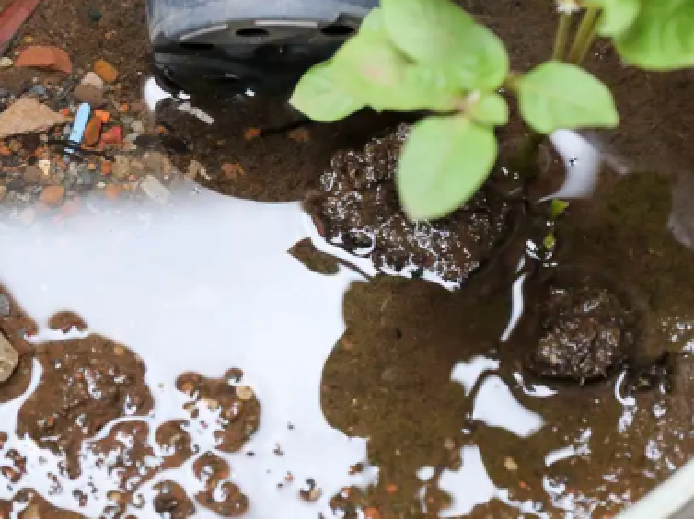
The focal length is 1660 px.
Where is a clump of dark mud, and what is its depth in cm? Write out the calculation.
Location: (387, 225)
Edge pixels: (321, 184), (490, 251)
Size in the image = √((490 - 321)² + (251 - 184)²) = 182 px
Physical size ≈ 6.0 cm
Depth = focal length × physical size / size in the image = 1660 × 6.0 / 182 = 54.7 cm
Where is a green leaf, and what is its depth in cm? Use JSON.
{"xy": [683, 32], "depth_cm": 45.5}
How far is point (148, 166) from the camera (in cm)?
57.7
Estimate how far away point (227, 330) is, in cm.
55.0
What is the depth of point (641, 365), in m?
0.535
